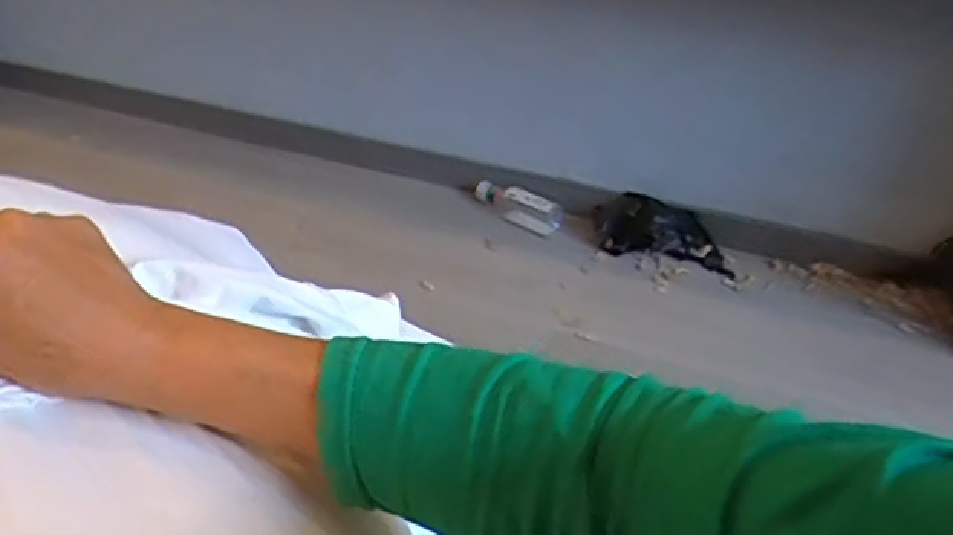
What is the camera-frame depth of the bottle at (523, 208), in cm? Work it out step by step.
Edge pixels: (473, 189), (560, 226)
Real size parallel to the image plane ≈ 20.6 cm
Size in the image = √((560 − 473)² + (226 − 189)²) = 95 px
Focal length ≈ 860 px
Depth = focal length × real size / size in the image = 860 × 20.6 / 95 = 186.5 cm
